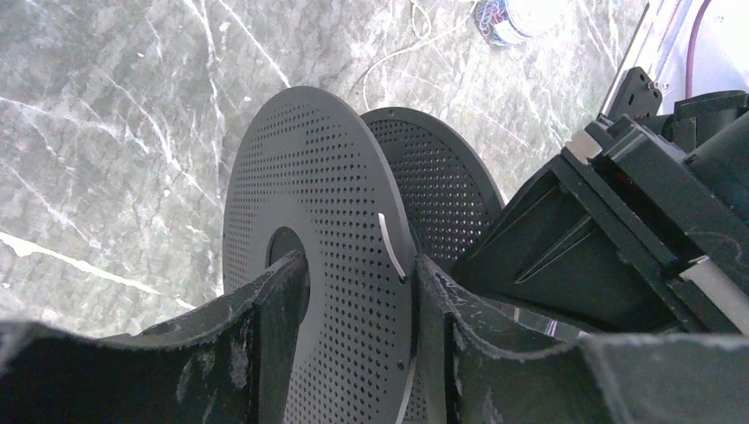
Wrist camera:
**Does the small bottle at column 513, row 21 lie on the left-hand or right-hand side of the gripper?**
right

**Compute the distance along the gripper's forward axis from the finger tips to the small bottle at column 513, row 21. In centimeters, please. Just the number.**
27.7

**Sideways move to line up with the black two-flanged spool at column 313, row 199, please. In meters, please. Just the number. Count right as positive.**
-0.023

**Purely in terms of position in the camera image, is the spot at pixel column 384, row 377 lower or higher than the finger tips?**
lower

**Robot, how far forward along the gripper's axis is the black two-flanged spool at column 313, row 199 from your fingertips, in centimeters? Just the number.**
3.7

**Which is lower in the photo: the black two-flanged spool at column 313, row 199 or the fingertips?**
the fingertips

